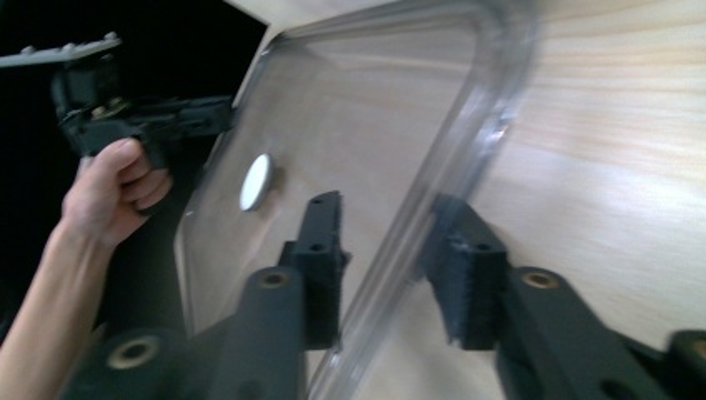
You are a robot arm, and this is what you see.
For the knob at <255, 180> versus the spot at <390, 204>, closer to the camera is the spot at <390, 204>.
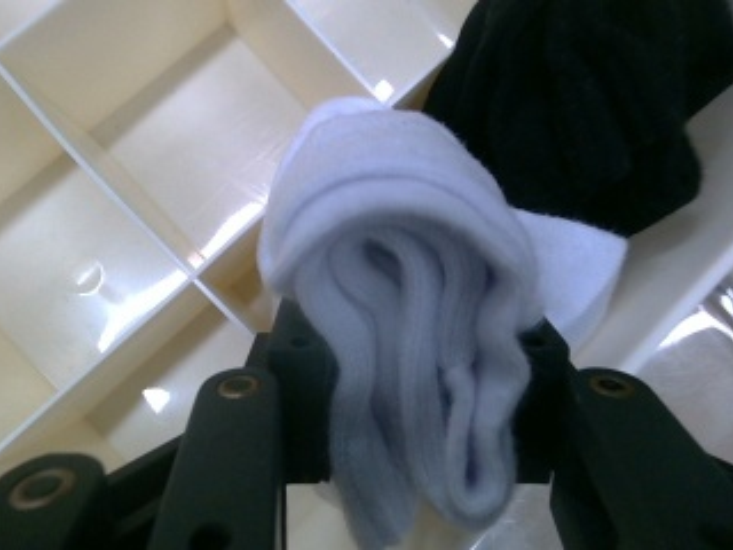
For the spot at <113, 443> versus the white sock at <404, 333>, closer to the camera is the white sock at <404, 333>.
